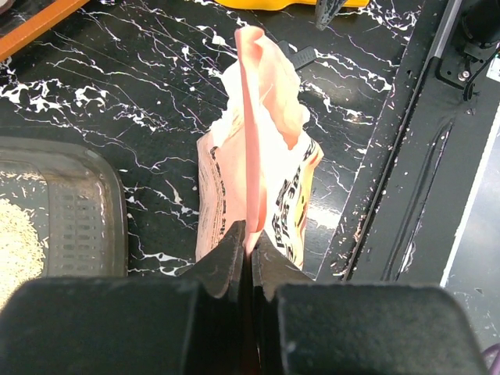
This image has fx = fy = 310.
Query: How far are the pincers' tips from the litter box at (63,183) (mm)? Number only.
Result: 245
